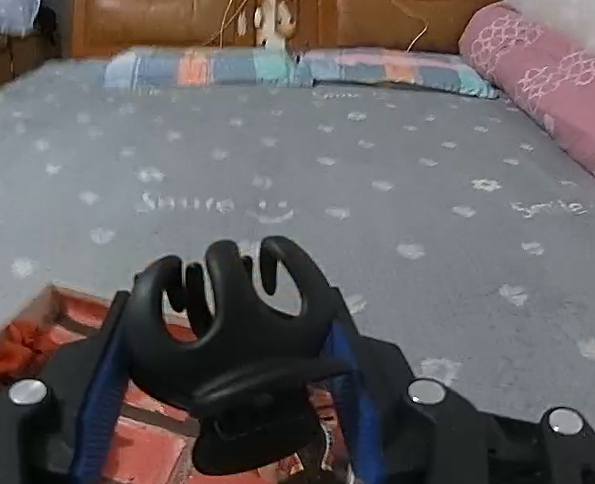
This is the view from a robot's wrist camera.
Q: Say the depth of the hair clip at 232,326. (in millimeters) Answer in JSON.
A: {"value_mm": 99}
Q: From this vantage point, how far off is point 316,231, in millimeters? Answer in JSON.
A: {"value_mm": 665}
Q: Is point 110,376 more remote from the camera than point 450,8? Answer in JSON.
A: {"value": false}
Q: Please compute the straight-line distance between point 286,443 and the hair clip at 232,326. (in millimeters) Answer in JSON.
A: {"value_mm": 37}
Q: How far does point 579,392 lie from the point of view of this shot, in millimeters? Answer in JSON.
A: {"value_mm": 396}
Q: Does the camera see point 145,348 at a greater distance than point 452,116? Answer in JSON.
A: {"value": false}
